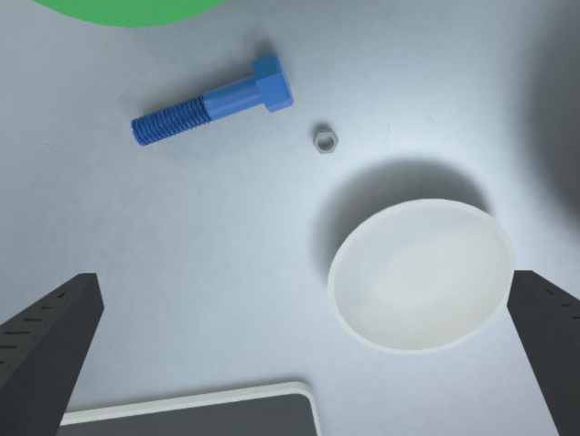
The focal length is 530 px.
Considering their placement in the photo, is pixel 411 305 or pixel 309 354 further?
pixel 309 354

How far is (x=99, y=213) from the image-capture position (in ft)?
0.81

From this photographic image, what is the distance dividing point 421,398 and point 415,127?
0.17 m

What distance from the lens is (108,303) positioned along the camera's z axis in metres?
0.27

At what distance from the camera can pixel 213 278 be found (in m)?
0.27

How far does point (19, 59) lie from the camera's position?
21.2cm

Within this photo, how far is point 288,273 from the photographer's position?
264mm

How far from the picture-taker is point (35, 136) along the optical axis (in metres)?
0.23

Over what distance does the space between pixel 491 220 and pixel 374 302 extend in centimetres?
7.2

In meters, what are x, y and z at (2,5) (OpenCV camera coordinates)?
(-0.110, -0.081, 0.202)

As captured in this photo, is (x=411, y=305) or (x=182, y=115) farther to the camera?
(x=411, y=305)

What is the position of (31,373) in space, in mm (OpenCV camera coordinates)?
(-51, 30, 104)

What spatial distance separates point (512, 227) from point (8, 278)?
24.7cm

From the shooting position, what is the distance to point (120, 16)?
16.0 centimetres

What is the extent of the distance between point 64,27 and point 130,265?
0.364ft

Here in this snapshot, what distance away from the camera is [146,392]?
0.30 meters

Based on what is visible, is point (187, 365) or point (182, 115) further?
point (187, 365)
